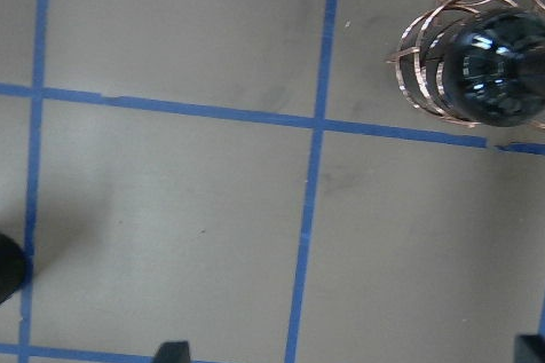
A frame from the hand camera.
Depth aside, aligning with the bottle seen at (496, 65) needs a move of 0.092 m right and 0.095 m up.
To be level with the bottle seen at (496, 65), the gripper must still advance 0.144 m.
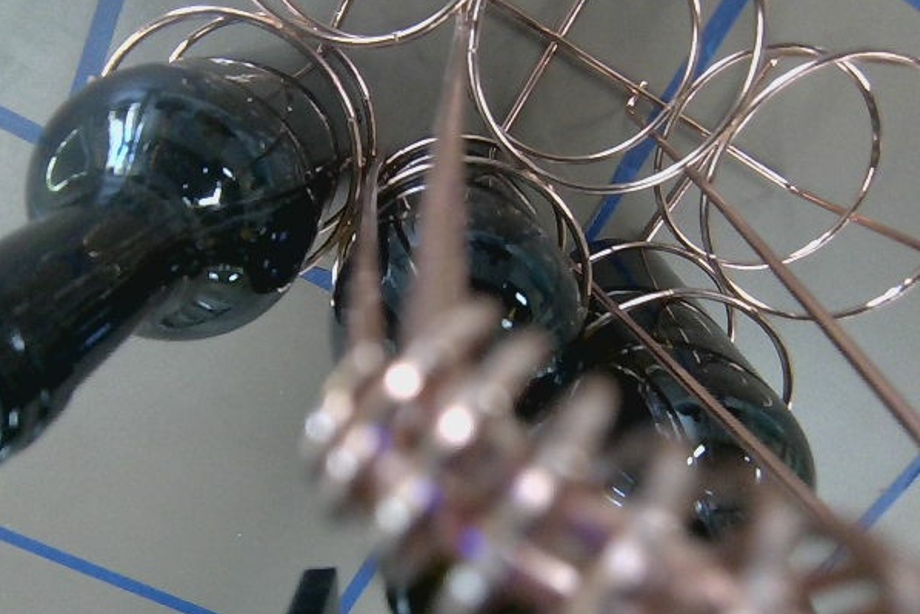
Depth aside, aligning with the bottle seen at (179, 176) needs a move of 0.070 m left and 0.095 m up.
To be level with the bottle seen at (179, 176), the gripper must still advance 0.014 m.
